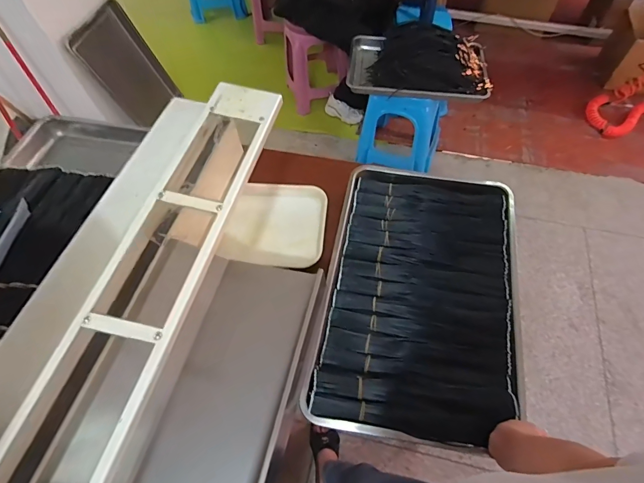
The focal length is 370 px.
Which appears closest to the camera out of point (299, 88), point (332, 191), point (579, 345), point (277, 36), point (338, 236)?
point (338, 236)

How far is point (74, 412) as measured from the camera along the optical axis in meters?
0.559

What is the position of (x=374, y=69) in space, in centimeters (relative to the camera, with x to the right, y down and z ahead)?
(22.9, -72.9, 154.2)

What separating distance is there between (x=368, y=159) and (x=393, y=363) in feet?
4.142

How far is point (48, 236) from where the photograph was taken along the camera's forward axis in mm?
856

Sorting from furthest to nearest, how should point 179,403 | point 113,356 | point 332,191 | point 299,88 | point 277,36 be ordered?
1. point 277,36
2. point 299,88
3. point 332,191
4. point 179,403
5. point 113,356

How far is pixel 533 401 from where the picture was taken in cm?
131.1

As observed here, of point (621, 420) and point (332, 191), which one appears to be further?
point (621, 420)

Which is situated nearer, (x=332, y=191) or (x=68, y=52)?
(x=332, y=191)

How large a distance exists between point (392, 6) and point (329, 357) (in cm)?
184.7

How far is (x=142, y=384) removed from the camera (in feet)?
1.647

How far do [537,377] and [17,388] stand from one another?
4.984 ft

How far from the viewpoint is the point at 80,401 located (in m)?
0.567

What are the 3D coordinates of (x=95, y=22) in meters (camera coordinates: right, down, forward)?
(-1.022, -0.998, 1.779)

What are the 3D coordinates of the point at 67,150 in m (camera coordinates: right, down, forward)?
(-0.709, -0.258, 1.105)

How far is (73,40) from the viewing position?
169.6cm

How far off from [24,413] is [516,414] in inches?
28.07

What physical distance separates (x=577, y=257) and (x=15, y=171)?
2061 millimetres

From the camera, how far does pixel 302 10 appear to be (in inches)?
69.89

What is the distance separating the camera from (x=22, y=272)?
31.79 inches

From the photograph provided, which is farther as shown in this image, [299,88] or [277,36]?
[277,36]

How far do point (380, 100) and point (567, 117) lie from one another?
125.9cm

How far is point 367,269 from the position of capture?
78.7 cm
